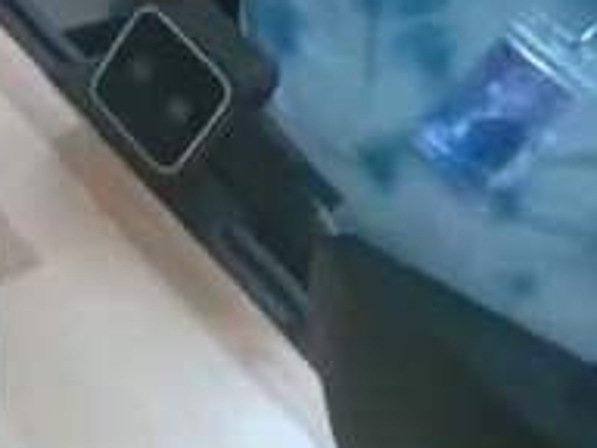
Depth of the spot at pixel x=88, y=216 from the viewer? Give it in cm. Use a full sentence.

Along the camera's viewing axis, the spot at pixel x=88, y=216 is 31.5 cm out.

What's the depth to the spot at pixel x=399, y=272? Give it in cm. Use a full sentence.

The spot at pixel x=399, y=272 appears at a camera distance of 10.0 cm.

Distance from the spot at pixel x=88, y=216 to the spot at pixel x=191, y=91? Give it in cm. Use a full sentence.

The spot at pixel x=88, y=216 lies at a distance from the spot at pixel x=191, y=91 of about 5.1 cm.

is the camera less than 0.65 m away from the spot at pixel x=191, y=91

yes

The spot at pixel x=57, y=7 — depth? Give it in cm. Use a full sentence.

In camera coordinates, the spot at pixel x=57, y=7 has a depth of 36.8 cm.

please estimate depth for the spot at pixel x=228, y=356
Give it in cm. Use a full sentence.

The camera is separated from the spot at pixel x=228, y=356 by 31.1 cm.

